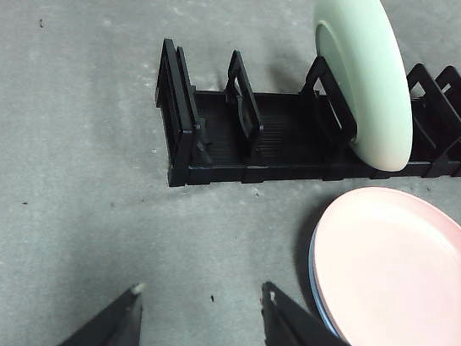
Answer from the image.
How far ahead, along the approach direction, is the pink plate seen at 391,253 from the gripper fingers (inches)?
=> 9.1
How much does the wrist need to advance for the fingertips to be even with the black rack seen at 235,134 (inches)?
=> 12.2
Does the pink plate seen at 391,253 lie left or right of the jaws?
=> right
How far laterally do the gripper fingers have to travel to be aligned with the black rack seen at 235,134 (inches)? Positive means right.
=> +1.3
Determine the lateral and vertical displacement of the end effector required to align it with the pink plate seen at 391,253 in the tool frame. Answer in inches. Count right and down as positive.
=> (+7.2, +4.2)
